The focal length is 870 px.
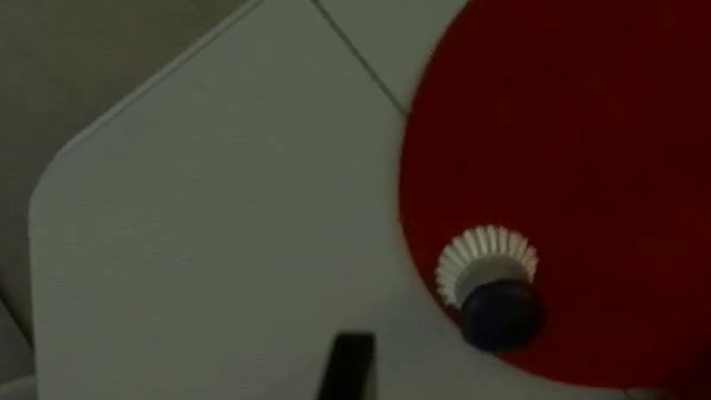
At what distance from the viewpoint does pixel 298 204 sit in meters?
0.59

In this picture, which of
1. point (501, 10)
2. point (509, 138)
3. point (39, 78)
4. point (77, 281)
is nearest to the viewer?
point (501, 10)

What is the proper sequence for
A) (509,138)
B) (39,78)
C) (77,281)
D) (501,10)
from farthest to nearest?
(39,78)
(77,281)
(509,138)
(501,10)

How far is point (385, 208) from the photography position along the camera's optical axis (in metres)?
0.60

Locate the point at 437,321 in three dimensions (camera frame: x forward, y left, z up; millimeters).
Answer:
(636, -61, -90)

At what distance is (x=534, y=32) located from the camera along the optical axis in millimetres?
545

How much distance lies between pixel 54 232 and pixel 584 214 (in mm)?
358

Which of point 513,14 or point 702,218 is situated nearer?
point 513,14

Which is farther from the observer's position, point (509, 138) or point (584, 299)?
point (584, 299)

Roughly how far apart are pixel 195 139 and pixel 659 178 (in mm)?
312

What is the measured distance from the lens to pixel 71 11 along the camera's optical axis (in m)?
1.30

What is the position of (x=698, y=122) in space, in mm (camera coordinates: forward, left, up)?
(570, -230, 52)

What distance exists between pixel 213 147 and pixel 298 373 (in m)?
0.18

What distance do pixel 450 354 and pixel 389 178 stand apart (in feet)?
0.50

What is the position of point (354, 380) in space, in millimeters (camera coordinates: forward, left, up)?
(135, 0, -28)

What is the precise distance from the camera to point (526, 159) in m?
0.58

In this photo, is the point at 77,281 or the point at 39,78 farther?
the point at 39,78

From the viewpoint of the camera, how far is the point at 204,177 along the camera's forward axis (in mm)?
585

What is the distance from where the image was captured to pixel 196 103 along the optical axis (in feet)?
1.85

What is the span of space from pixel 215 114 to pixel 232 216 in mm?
71

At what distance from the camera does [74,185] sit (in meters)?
0.59

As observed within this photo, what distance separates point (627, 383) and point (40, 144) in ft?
3.35

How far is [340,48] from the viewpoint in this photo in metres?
0.55
